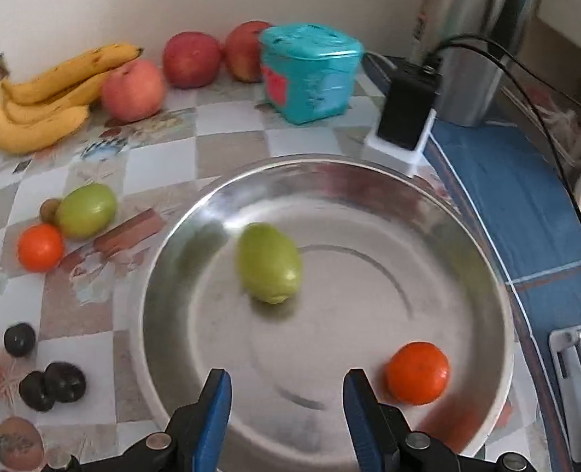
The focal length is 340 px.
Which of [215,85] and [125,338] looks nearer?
[125,338]

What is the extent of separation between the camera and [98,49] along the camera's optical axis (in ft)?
1.00

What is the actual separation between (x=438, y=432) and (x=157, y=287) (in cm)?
18.6

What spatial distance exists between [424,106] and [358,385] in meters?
0.21

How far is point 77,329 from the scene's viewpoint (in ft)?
0.62

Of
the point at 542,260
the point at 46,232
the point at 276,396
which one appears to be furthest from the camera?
the point at 542,260

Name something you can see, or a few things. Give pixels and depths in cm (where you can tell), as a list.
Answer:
- black charger [405,111]: 23.9 cm
- metal plate [449,223]: 22.3 cm
- blurred green fruit [269,261]: 19.2 cm
- steel thermos [470,22]
- teal box [310,73]: 27.3 cm

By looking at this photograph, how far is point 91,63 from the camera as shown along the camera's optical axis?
0.31 metres

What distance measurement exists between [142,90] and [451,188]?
0.31m

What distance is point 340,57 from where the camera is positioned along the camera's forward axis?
26.9 centimetres

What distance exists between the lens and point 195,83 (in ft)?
1.16

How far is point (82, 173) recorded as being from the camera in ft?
0.90

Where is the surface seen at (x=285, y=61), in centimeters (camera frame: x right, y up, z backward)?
(-0.4, 15.7, -27.0)

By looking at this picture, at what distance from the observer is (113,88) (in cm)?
28.7

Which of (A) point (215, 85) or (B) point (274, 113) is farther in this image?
(A) point (215, 85)

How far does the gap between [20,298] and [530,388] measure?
396 millimetres

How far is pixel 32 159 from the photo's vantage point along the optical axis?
293 millimetres

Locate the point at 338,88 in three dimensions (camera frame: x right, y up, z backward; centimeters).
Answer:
(4.5, 14.5, -30.1)
